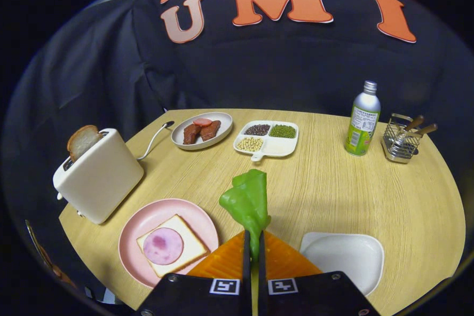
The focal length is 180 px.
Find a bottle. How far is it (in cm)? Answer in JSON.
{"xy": [368, 104], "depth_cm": 27.3}
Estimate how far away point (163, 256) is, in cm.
20.5
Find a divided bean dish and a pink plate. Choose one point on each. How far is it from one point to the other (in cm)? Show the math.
Divided bean dish: at (261, 144), depth ≈ 44.0 cm
Pink plate: at (163, 208), depth ≈ 30.0 cm
Difference across the image ≈ 24.9 cm
Depth difference = 44.0 - 30.0 = 14.0 cm
Distance = √(difference across the image² + depth difference²) = √(24.9² + 14.0²) = 28.6 cm
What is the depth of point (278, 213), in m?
0.292
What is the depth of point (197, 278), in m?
0.064
